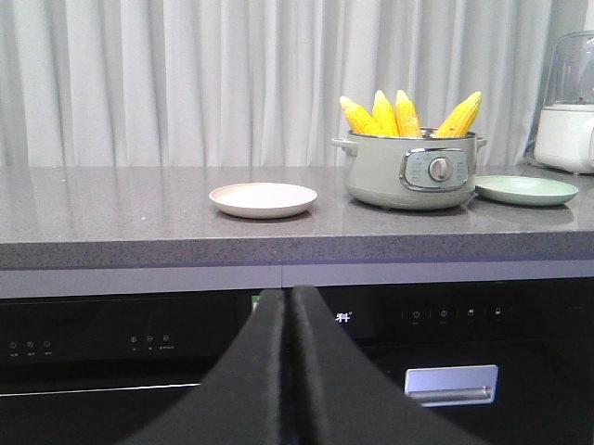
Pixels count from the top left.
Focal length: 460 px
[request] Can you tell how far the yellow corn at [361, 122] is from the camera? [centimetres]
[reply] 86.9
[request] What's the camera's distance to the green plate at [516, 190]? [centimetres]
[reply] 96.6
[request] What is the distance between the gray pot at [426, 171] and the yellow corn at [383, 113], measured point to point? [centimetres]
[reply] 21.6
